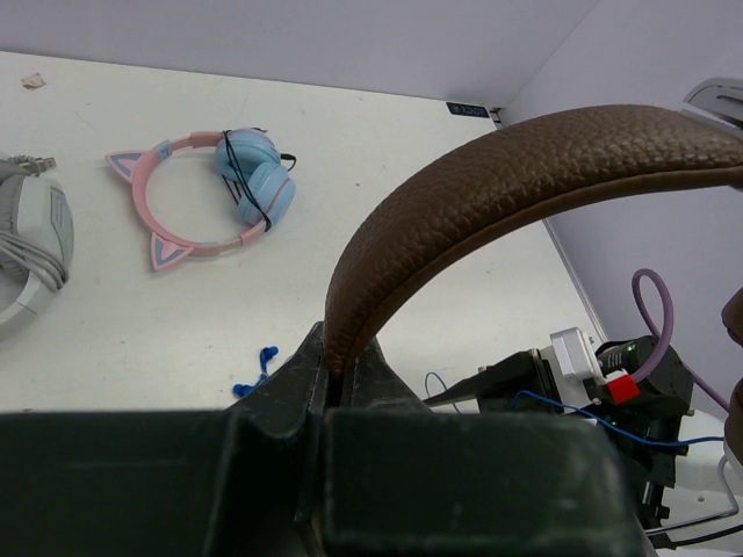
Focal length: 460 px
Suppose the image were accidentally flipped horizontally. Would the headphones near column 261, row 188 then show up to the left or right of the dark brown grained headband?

Right.

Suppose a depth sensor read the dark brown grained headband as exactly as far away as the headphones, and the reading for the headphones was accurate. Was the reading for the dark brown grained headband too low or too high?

Too high.

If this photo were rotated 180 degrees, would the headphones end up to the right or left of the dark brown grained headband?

Right.

